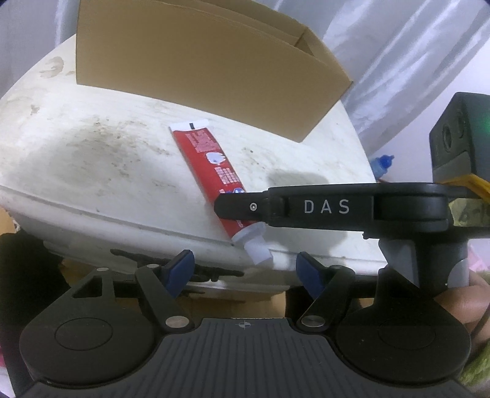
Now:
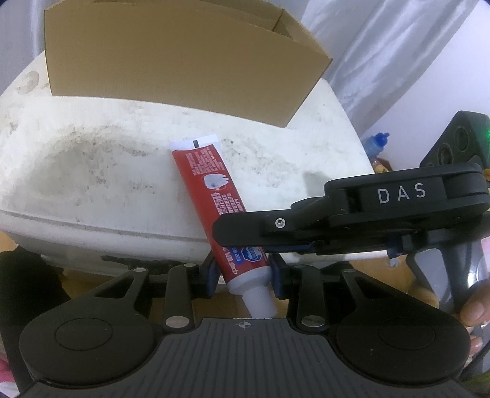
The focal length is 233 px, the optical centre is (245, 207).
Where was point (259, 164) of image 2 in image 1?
[275, 176]
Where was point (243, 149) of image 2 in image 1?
[261, 159]
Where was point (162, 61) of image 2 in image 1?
[194, 66]
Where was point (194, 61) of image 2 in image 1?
[225, 70]
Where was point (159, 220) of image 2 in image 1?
[180, 219]
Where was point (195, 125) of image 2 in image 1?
[218, 132]
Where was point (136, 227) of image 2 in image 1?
[156, 223]
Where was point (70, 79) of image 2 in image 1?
[99, 70]
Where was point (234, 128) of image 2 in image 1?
[254, 139]
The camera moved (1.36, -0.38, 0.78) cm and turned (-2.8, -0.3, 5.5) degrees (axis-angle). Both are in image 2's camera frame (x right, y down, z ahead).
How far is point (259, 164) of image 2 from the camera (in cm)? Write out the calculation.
In image 1: (275, 176)
Lens distortion: small
Corrected for the turn = (275, 176) rotated by (2.8, 0.3, -5.5) degrees = (273, 161)
Disparity in x = 273 - 259 = 14 px
Pixels from centre = 273 - 245 = 28 px
Depth = (focal length · move right - pixels from centre · move ahead) / disparity = (233 · 1.36 - 28 · 0.78) / 14 = (316.88 - 21.84) / 14 = 295.04 / 14 = 21.1 cm
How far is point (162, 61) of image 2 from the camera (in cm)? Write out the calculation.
In image 1: (194, 66)
Lens distortion: too large to triangulate
Depth ≈ 15.2 cm
